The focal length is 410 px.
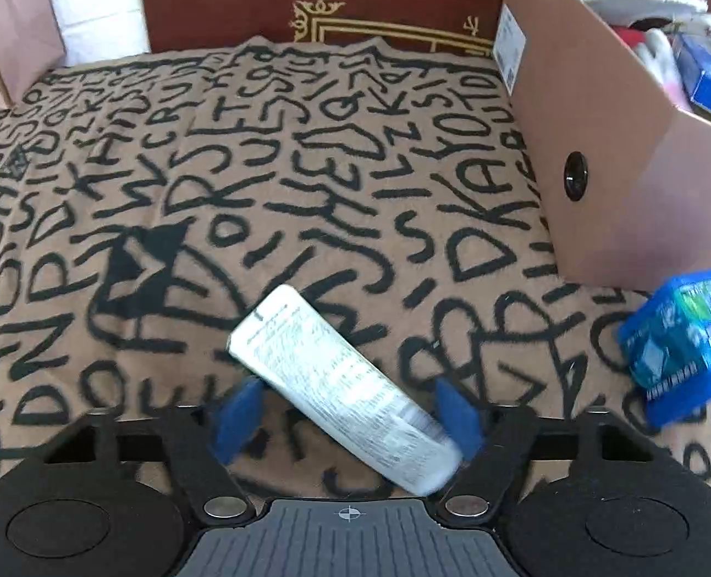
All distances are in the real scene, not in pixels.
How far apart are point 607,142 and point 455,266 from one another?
9.6cm

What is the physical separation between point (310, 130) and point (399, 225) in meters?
0.092

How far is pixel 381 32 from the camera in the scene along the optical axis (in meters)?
0.330

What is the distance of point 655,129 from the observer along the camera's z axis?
11.4 cm

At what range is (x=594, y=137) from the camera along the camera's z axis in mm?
162

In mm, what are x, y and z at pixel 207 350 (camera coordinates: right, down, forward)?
(-61, 26, 162)

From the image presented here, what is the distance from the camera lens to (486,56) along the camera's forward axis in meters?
0.335

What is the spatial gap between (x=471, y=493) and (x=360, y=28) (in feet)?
1.257

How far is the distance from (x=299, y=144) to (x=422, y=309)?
4.99 inches

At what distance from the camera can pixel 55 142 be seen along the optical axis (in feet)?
0.778

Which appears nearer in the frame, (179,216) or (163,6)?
(179,216)

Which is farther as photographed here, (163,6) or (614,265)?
(163,6)

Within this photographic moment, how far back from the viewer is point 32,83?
0.291m

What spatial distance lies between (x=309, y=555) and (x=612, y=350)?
18.5 centimetres

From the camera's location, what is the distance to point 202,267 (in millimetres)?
184

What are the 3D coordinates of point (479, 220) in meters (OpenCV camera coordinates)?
(0.067, -0.037, 0.213)

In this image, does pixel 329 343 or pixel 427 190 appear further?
pixel 427 190

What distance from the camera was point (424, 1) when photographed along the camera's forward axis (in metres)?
0.300

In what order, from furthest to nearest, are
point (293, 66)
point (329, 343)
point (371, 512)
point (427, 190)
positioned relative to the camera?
point (293, 66) → point (427, 190) → point (329, 343) → point (371, 512)

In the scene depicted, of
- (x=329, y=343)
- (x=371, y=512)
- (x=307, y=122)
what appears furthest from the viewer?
(x=307, y=122)

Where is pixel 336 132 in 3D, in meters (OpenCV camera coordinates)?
(-0.012, -0.097, 0.243)

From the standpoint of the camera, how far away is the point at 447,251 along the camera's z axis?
199 mm

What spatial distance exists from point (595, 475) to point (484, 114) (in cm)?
26.9
